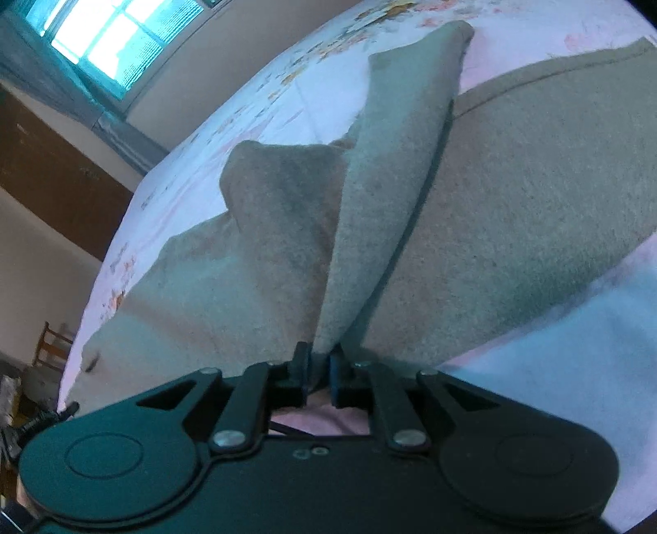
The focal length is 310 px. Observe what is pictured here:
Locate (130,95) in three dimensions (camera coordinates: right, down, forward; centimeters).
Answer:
(-114.4, -110.3, 128.6)

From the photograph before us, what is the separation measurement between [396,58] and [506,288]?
300 mm

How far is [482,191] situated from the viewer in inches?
5.63

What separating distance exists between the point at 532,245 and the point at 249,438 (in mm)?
133

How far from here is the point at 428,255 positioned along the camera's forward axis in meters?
0.148

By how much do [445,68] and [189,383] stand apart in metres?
0.289

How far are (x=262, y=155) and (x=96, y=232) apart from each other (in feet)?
8.006

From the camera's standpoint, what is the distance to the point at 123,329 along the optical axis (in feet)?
1.140

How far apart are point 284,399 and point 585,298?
12.3 centimetres

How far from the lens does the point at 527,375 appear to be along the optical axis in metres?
0.093

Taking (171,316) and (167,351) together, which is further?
(171,316)

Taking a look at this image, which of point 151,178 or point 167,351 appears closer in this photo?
point 167,351

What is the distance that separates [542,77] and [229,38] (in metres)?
1.660

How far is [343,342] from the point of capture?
5.55 inches

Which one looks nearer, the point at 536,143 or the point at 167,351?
the point at 536,143

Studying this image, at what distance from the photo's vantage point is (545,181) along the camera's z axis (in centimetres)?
12.0

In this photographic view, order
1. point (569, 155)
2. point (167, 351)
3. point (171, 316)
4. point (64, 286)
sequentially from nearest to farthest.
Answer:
point (569, 155), point (167, 351), point (171, 316), point (64, 286)

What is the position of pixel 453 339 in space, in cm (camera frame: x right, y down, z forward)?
(5.6, 2.5, 12.1)

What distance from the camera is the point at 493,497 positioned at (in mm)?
36

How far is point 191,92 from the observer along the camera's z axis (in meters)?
1.353

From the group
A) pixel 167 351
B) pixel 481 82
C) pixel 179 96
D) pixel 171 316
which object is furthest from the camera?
pixel 179 96

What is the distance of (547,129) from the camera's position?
0.129m

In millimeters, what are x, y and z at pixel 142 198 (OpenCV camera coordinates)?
(-703, -324, 1007)
